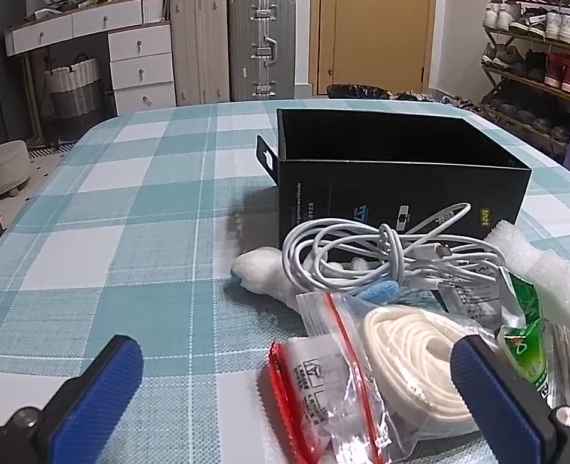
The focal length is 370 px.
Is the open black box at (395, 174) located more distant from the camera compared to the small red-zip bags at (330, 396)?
yes

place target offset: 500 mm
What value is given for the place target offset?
The place target offset is 500 mm.

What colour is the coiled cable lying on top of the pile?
White or light grey.

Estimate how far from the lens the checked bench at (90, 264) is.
Estimated at 24.2 cm.

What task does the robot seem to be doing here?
It seems to be packing the loose items on the table into an open box.

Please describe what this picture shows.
A gripper reaches over a checked tablecloth towards a pile of small items, including a coiled cable and plastic packets, in front of an open black box, with drawers and a shoe rack in the background.

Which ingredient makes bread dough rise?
Yeast.

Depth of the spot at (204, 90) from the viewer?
Roughly 184.5 cm from the viewpoint.

